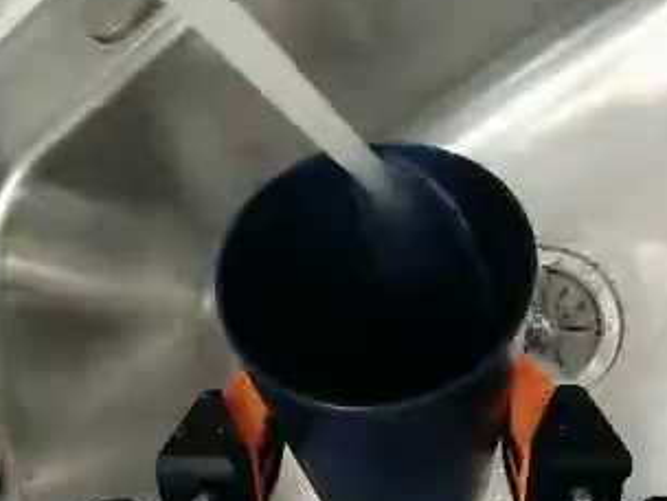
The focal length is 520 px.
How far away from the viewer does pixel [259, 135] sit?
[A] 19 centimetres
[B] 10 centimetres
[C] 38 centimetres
[C]
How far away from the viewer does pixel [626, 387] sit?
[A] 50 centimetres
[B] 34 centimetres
[B]
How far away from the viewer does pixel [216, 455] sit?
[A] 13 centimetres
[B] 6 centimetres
[A]
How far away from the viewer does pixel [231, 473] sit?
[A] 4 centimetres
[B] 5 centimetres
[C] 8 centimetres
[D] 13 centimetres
[D]
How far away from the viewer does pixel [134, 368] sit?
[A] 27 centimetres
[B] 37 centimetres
[B]
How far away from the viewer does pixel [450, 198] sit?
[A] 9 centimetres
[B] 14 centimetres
[B]
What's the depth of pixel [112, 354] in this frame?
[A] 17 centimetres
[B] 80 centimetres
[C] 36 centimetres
[C]
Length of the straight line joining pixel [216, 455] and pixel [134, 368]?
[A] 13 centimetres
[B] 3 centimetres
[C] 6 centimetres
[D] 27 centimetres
[D]
